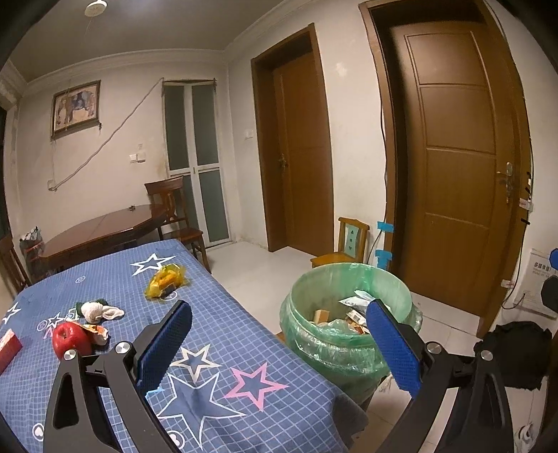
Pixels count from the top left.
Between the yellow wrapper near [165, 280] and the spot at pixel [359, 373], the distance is 38.5 centimeters.
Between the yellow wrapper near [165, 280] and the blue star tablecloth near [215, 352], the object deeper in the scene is the yellow wrapper.
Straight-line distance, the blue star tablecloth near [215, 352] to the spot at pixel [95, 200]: 223.3 centimeters.
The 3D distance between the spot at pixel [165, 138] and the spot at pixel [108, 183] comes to 75.5 centimeters.
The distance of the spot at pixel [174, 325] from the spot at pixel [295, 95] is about 206.0 centimeters.
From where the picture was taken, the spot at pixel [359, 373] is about 23.3 centimeters away.
